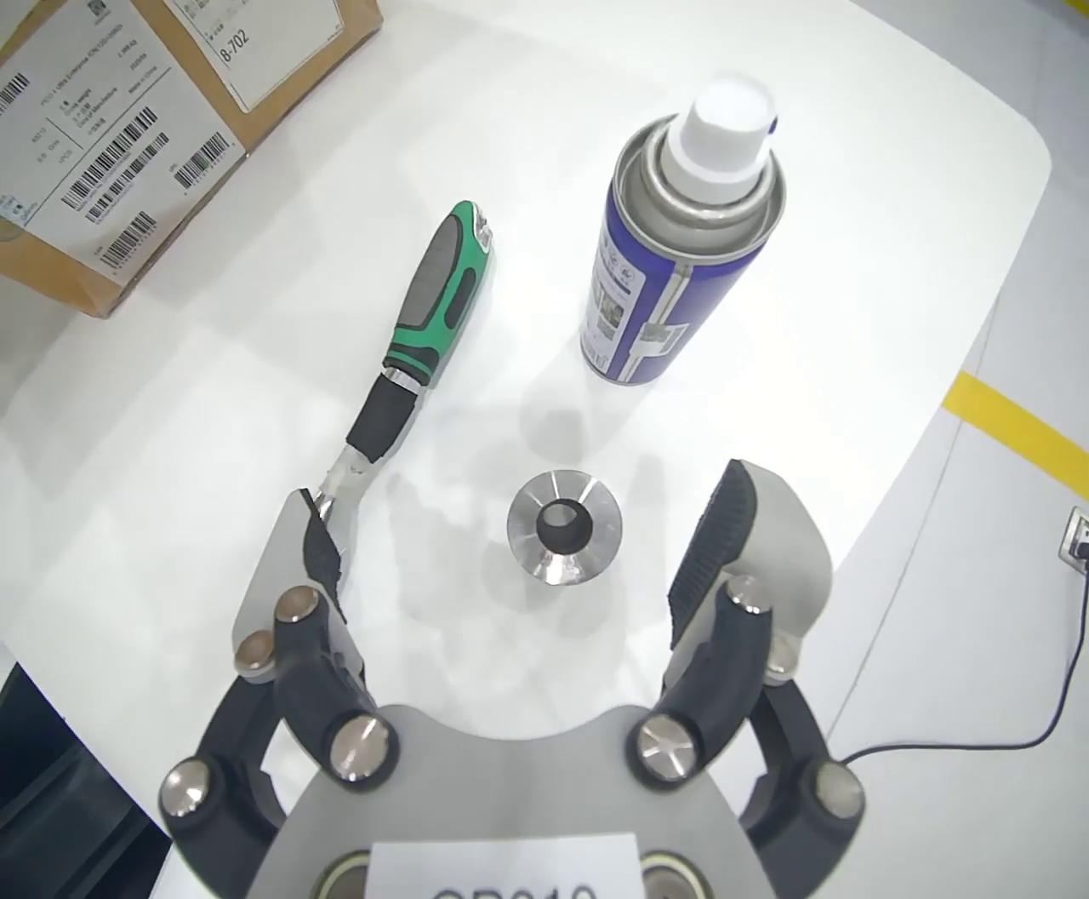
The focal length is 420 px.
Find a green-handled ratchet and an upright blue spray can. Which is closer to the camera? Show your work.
Green-handled ratchet: pixel (424, 325), depth ~ 16.9 cm
Upright blue spray can: pixel (672, 262), depth ~ 10.1 cm
Depths: 10.1 < 16.9
Closer to the camera: upright blue spray can
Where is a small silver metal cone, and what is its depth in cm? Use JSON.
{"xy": [564, 536], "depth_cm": 13.3}
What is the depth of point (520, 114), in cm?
20.9
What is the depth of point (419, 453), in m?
0.192
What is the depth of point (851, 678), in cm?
66.5
